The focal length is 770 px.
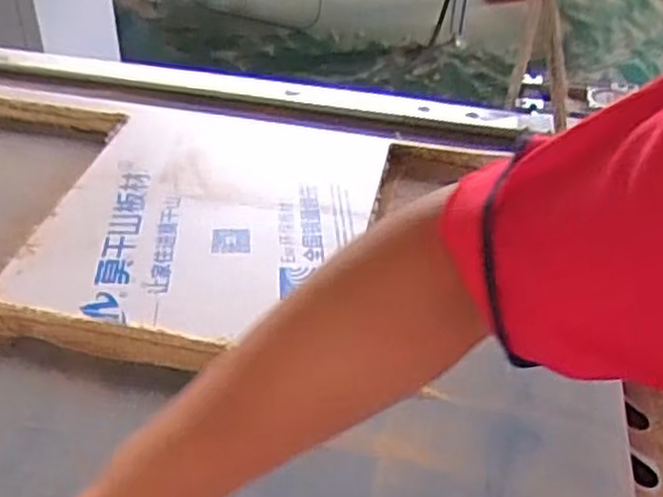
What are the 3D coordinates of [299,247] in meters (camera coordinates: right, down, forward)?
(-0.028, -0.001, 0.681)

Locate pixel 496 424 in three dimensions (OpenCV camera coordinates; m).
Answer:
(0.116, 0.124, 0.547)

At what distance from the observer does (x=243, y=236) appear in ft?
2.26

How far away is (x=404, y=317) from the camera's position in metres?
0.39

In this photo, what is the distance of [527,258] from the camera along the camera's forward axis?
1.135 ft

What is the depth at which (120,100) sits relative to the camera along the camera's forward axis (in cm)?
88.8

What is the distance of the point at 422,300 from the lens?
0.39m

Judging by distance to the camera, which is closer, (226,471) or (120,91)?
(226,471)

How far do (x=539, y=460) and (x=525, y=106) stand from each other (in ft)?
1.71

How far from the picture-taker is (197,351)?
587 mm

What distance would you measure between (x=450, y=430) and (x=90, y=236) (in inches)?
14.01

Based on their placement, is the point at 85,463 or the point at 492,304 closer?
the point at 492,304

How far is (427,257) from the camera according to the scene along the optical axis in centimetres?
38.9

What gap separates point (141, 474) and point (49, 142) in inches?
23.08

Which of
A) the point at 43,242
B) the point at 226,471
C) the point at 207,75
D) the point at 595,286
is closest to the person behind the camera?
the point at 595,286

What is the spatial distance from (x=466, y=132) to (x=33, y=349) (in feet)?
1.70

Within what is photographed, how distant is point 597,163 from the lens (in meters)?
0.34

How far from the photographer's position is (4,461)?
511 mm

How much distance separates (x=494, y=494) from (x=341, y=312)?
0.667 feet

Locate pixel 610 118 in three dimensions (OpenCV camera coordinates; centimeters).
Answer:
(12.2, -5.7, 34.1)

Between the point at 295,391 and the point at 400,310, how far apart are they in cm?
6.8

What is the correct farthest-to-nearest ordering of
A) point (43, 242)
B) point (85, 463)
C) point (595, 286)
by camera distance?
point (43, 242) > point (85, 463) > point (595, 286)

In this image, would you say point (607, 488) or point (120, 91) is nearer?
point (607, 488)
